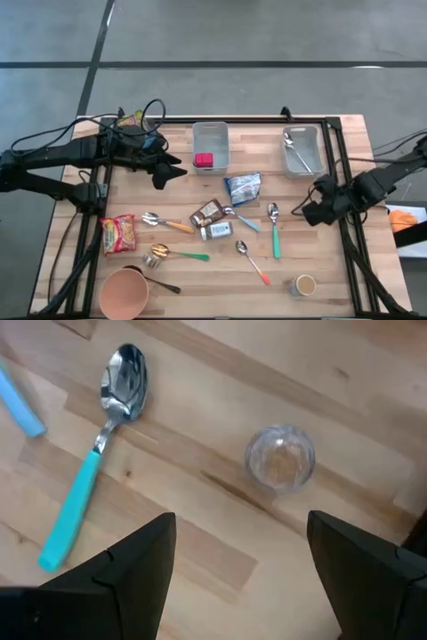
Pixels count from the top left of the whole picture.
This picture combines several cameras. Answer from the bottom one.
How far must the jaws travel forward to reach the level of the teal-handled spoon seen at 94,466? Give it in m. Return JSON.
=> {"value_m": 0.12}
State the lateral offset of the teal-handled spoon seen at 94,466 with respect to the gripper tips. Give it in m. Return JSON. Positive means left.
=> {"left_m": 0.11}
